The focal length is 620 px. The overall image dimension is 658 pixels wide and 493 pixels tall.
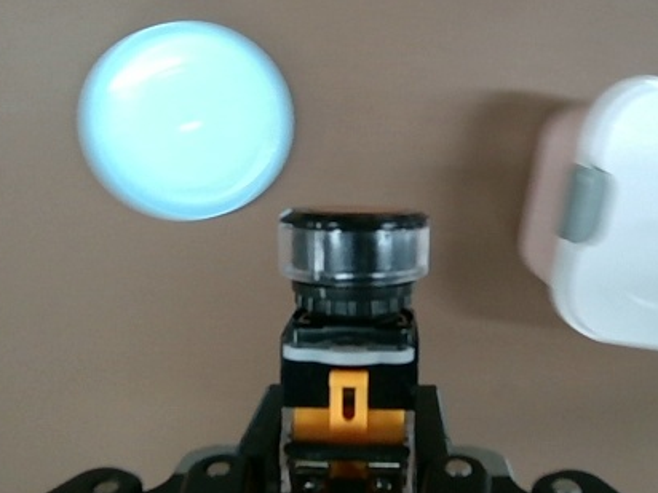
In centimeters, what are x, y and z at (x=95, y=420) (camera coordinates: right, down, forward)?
(-23.7, 17.7, 66.9)

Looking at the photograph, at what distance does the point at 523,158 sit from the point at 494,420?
306 millimetres

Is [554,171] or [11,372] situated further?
[11,372]

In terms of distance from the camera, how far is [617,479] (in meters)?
0.758

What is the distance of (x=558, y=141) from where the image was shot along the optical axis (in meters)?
0.589

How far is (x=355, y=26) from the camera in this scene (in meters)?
0.605

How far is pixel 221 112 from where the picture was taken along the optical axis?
1.990 feet

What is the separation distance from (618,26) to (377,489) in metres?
0.646

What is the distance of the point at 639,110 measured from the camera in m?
0.494

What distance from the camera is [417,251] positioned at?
5.68 inches

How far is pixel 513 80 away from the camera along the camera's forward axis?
632 millimetres

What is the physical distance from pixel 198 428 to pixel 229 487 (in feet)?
1.959

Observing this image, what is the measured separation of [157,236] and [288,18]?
251 mm

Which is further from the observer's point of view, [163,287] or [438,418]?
[163,287]

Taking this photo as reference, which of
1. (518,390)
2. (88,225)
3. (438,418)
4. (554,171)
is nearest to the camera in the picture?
(438,418)

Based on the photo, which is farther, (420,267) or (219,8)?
(219,8)

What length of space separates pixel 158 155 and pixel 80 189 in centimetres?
8.1

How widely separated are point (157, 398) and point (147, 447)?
56mm

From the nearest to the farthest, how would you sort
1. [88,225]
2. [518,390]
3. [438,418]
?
[438,418] < [88,225] < [518,390]

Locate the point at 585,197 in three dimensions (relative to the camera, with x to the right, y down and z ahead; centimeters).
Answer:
(21.7, -4.2, 50.3)

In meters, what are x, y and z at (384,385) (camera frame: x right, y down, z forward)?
(0.012, 0.030, 0.137)

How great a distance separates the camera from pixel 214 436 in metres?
0.687

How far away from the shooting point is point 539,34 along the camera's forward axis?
2.046ft
